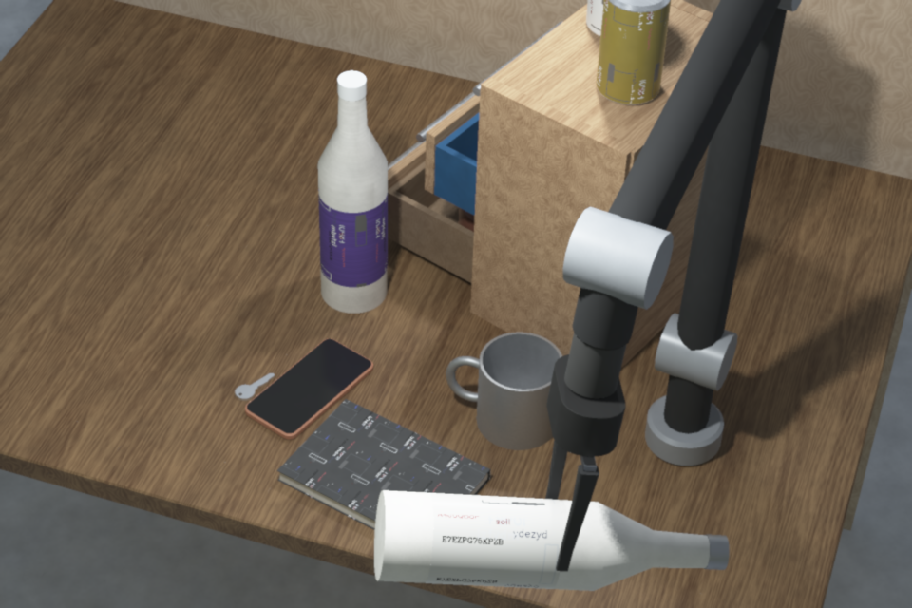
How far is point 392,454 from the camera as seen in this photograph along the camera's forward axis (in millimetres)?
2066

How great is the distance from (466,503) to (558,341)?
0.55 meters

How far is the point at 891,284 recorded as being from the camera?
2.31 meters

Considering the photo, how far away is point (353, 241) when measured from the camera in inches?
85.44

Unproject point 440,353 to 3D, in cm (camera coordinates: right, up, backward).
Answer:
(-1.7, -5.6, -220.0)

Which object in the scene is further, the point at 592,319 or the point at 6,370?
the point at 6,370

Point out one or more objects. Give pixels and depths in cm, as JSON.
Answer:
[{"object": "mug", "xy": [506, 406], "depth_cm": 205.4}, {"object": "bottle", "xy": [522, 542], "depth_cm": 164.6}]

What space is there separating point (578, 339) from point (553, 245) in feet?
1.80

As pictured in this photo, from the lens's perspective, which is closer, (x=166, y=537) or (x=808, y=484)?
(x=808, y=484)

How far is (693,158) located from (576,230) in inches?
5.37

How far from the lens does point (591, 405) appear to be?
157.0cm

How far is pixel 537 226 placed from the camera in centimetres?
209.7

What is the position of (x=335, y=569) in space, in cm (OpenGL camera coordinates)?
(-17.5, -38.7, -287.1)

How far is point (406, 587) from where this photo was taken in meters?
2.85

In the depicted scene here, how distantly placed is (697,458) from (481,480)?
0.760ft

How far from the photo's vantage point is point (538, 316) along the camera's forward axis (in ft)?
7.15

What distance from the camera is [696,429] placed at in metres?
2.07

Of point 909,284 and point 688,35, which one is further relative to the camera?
point 909,284
